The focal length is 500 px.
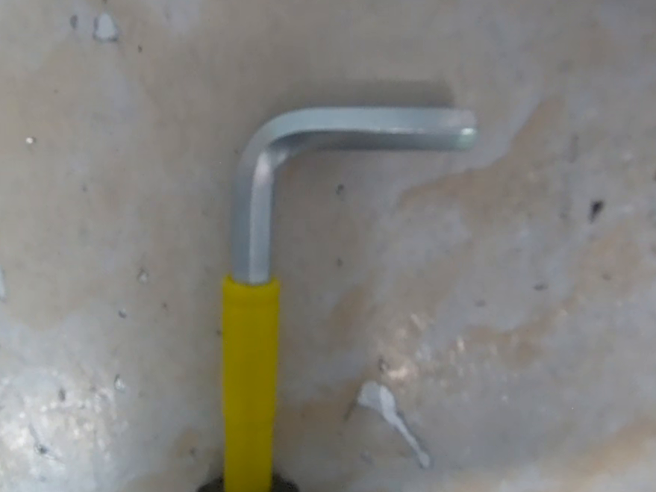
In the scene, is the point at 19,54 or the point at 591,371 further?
the point at 591,371

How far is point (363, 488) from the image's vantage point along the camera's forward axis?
9.3cm

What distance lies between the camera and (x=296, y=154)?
7.4cm

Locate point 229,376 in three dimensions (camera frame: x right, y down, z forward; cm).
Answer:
(-1.6, 1.9, 7.7)

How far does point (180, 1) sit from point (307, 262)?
0.04 meters

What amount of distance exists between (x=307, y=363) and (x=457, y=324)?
25mm

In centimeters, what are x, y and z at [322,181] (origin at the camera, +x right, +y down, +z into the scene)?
(-0.1, -0.9, 7.7)

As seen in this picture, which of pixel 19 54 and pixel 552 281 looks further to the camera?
pixel 552 281

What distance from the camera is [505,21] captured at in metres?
0.08

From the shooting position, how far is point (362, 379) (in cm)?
8.7

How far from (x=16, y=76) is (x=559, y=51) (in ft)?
0.26

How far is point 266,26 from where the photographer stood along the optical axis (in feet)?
0.23

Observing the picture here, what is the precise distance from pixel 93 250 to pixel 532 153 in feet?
0.22

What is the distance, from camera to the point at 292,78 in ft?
0.24

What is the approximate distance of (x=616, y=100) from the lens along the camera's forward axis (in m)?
0.08

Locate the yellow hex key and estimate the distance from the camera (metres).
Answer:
(251, 362), 0.077 metres

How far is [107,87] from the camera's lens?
0.07 metres
